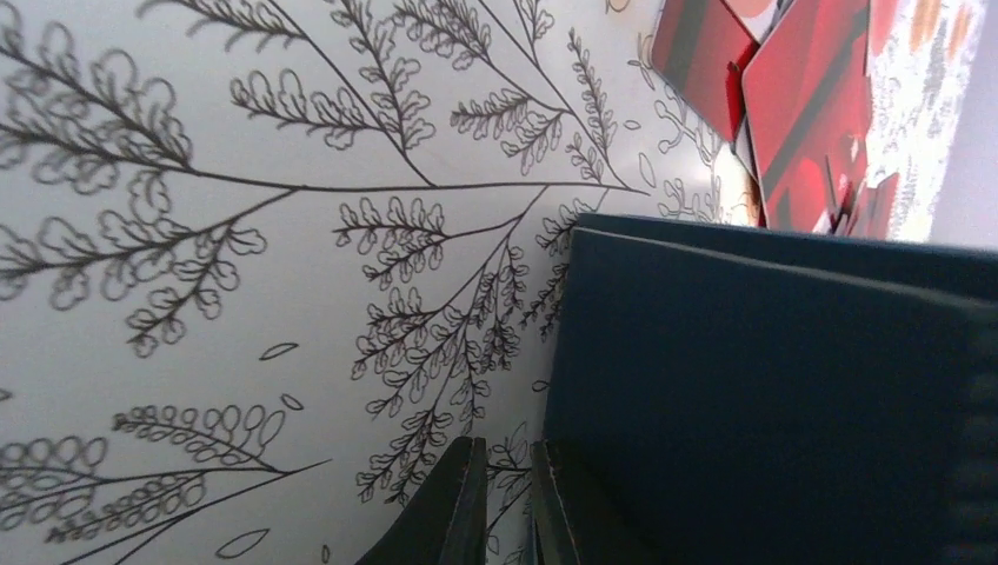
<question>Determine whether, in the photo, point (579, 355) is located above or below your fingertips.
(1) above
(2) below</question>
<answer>(1)</answer>
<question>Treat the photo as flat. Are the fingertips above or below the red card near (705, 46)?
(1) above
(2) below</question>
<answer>(2)</answer>
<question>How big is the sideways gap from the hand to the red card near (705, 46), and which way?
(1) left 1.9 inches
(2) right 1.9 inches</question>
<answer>(2)</answer>
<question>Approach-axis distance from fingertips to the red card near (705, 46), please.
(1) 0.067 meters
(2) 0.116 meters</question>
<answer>(1)</answer>
